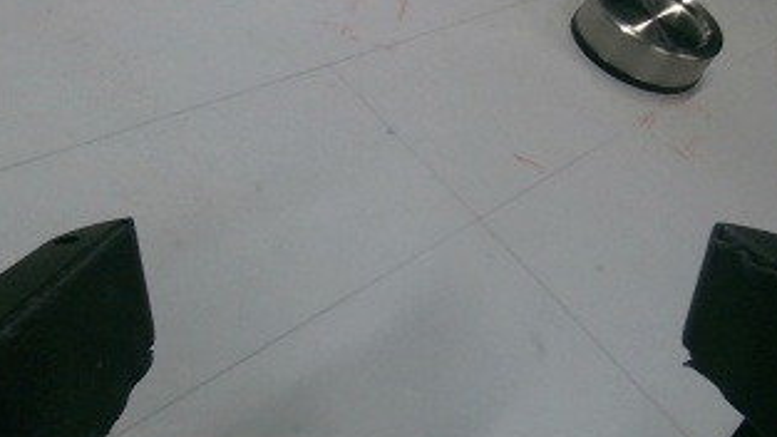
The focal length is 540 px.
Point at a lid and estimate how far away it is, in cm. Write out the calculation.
Location: (646, 33)
Edges: (577, 42), (721, 42)
Apparent size = 721 - 577 = 144 px
Actual size ≈ 7.0 cm
Depth = focal length × actual size / apparent size = 540 × 7.0 / 144 = 26.2 cm
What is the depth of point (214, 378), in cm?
14.4
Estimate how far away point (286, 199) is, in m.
0.180
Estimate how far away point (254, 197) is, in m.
0.178
